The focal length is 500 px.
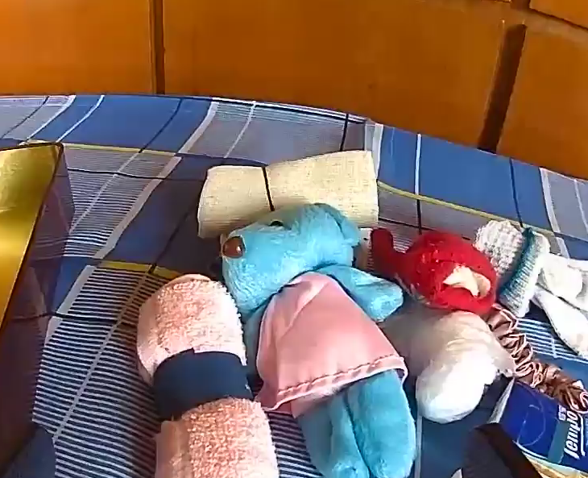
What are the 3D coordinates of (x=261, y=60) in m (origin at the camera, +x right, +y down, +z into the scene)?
(-0.033, -0.195, 0.516)

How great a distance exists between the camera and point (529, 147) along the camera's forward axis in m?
0.509

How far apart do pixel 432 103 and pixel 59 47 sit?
0.451 m

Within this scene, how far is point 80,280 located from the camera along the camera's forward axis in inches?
11.16

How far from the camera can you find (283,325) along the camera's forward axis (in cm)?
22.1

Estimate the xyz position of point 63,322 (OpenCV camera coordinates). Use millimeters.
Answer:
(-130, 46, 255)

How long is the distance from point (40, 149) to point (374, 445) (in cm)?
29.7

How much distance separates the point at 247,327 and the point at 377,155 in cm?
25.1

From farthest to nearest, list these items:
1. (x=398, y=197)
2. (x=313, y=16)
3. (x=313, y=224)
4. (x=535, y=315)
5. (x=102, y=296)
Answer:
(x=313, y=16) > (x=398, y=197) > (x=535, y=315) > (x=102, y=296) > (x=313, y=224)

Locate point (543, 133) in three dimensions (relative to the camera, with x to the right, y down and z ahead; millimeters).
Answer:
(278, -121, 495)

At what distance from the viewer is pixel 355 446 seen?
0.187m

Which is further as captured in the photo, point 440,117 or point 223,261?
point 440,117

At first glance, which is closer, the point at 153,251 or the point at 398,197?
the point at 153,251

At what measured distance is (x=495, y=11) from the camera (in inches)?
17.23

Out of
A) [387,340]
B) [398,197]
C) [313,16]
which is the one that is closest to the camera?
[387,340]

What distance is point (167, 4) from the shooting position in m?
0.494

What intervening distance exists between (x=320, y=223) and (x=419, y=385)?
0.299 feet

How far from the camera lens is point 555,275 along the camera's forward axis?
282 mm

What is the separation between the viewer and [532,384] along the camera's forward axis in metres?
0.230

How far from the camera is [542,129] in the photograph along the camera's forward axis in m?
0.493

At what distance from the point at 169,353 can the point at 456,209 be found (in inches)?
10.84

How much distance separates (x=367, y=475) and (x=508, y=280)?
0.158 meters

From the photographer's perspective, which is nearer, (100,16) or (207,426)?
(207,426)
